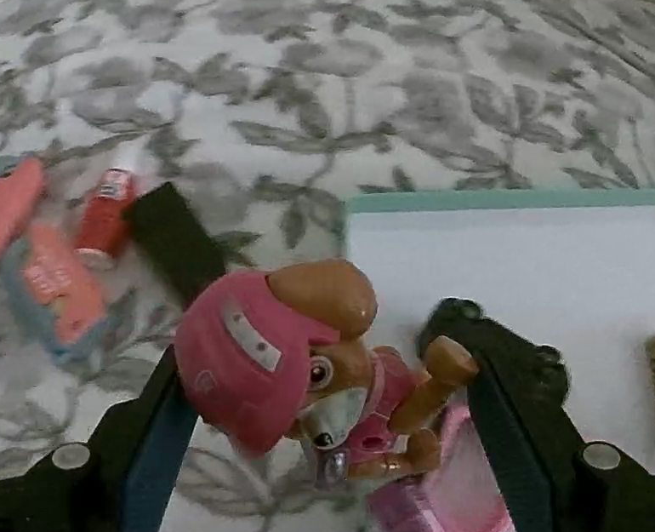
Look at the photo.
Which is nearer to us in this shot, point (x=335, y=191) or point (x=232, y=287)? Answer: point (x=232, y=287)
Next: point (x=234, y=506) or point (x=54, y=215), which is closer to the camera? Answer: point (x=234, y=506)
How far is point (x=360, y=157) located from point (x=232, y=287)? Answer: 21.6 cm
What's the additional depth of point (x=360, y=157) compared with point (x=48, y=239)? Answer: 5.8 cm
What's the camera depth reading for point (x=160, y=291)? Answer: 25.4 cm
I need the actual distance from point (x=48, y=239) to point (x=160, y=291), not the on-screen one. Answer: 6.5 cm
